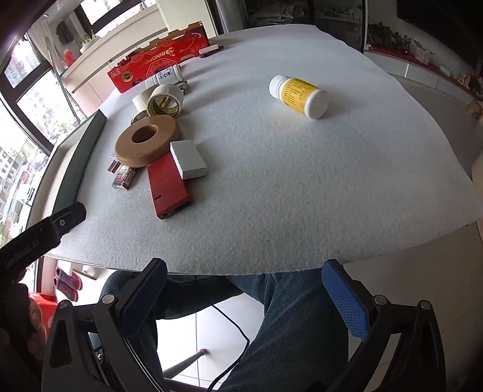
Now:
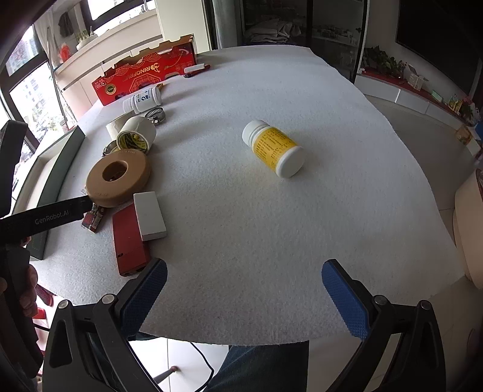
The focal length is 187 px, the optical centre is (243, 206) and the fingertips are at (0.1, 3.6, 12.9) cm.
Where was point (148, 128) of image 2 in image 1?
[178, 92]
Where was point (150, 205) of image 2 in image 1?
[188, 149]
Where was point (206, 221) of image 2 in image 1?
[246, 157]
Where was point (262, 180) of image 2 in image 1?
[292, 122]
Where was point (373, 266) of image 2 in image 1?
[405, 191]
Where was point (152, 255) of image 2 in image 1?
[192, 193]
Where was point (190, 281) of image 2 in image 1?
[234, 210]
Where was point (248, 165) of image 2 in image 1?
[278, 112]
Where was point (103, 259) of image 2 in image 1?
[136, 211]
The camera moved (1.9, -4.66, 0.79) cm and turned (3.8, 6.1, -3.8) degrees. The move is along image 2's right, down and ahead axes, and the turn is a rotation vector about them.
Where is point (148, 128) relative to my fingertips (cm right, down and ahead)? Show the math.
In image 1: (178, 92)
Lens distortion: too large to triangulate
Depth ≈ 19.5 cm
Right of the camera ≈ -11.7 cm
Down from the camera ≈ -9.7 cm
Offset = (right, down, depth) − fingertips = (-11.7, -9.7, 19.5) − (0.1, 3.6, 12.9) = (-11.8, -13.3, 6.6) cm
Between the fingers? no
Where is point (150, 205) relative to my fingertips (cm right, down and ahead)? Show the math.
In image 1: (188, 149)
Lens distortion: too large to triangulate
Depth ≈ 15.7 cm
Right of the camera ≈ -8.6 cm
Down from the camera ≈ -0.1 cm
Offset = (right, down, depth) − fingertips = (-8.6, -0.1, 15.7) − (0.1, 3.6, 12.9) = (-8.7, -3.7, 2.8) cm
Between the fingers? no
